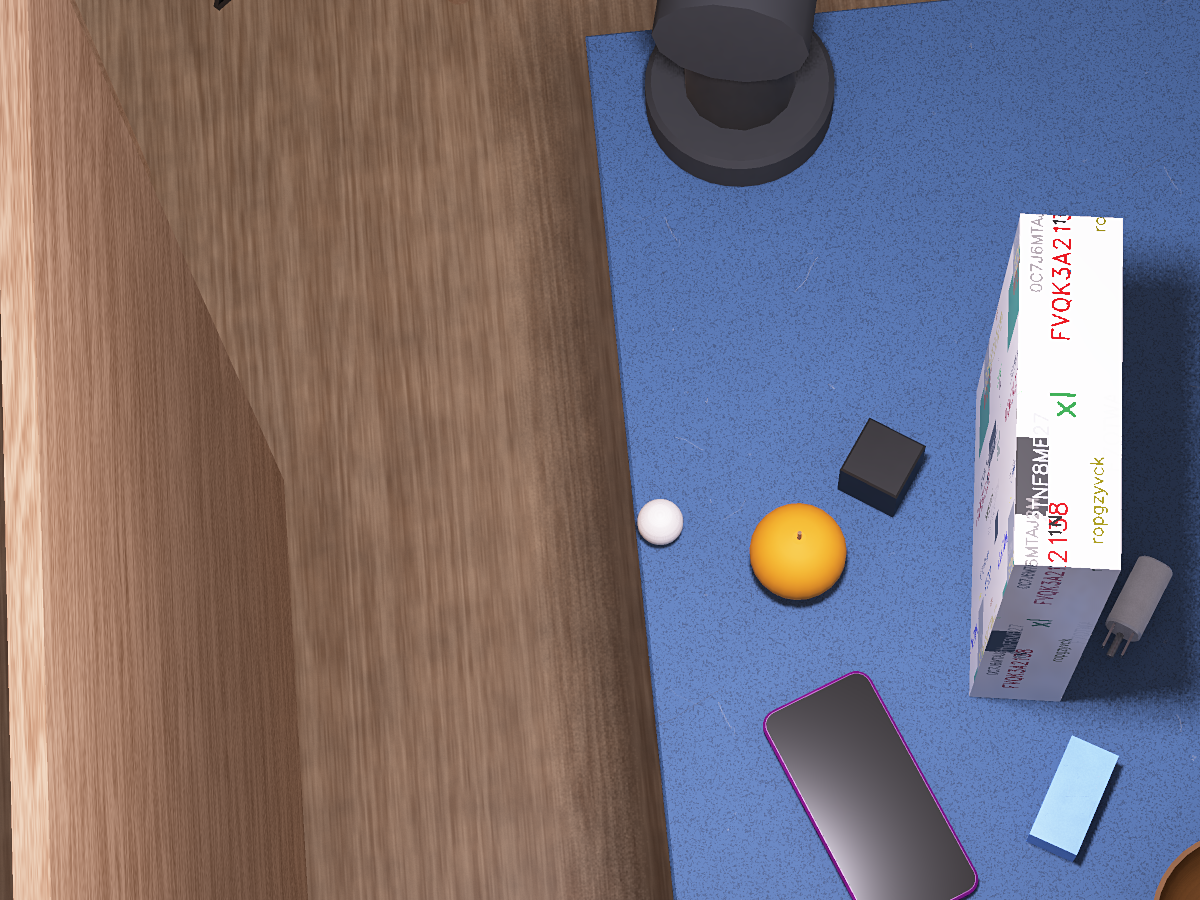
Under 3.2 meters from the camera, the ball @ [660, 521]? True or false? true
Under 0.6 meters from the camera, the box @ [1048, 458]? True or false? false
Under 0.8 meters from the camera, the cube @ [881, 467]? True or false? false
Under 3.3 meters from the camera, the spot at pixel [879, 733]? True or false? true
